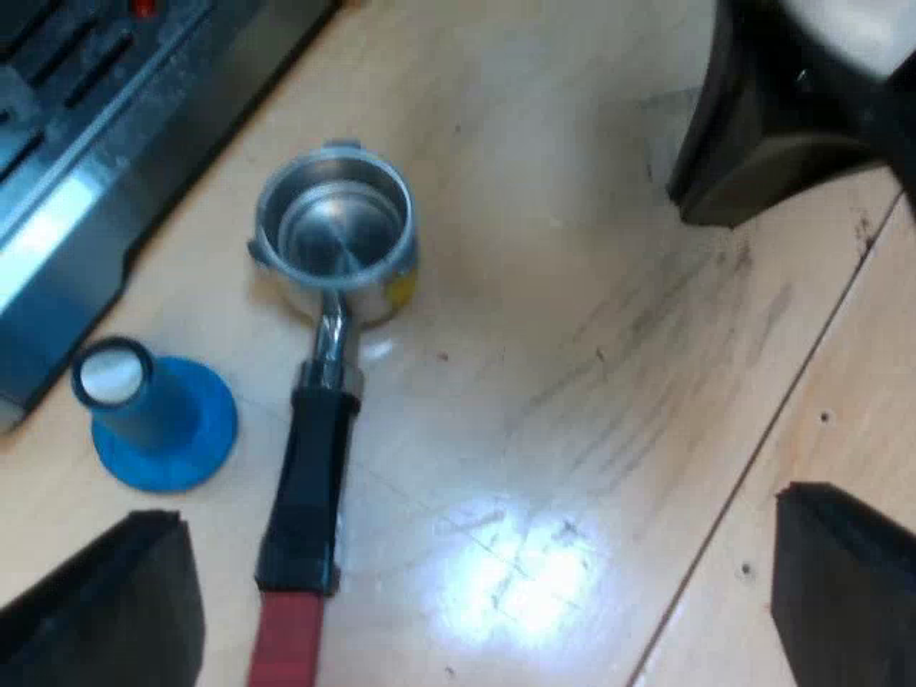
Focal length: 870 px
Input: Looking through the camera, how would the dark handle near (296,544) have to move, left/right, up/down and forward/back, to end up at the blue tamper near (163,411)?
Output: Left 1.6 inches, then up 1.8 inches, then back 0.5 inches.
Input: Is the blue tamper narrow enough to fit between fingers with a 4 inches opening?
Output: Yes.
